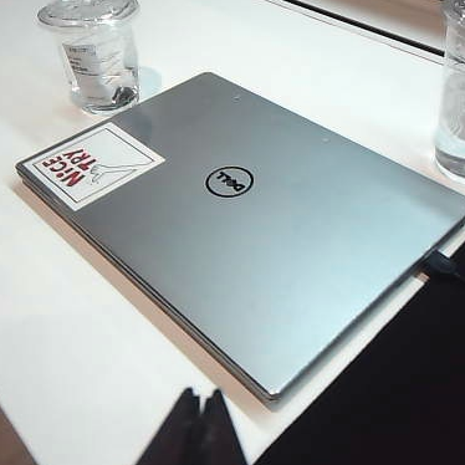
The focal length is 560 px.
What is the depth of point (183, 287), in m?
0.392
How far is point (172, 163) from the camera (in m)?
0.495
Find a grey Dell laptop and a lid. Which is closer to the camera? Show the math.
Grey Dell laptop: at (257, 223), depth ≈ 43.5 cm
Lid: at (92, 3), depth ≈ 54.6 cm
Comparison: 43.5 < 54.6
Answer: grey Dell laptop
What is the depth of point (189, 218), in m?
0.442
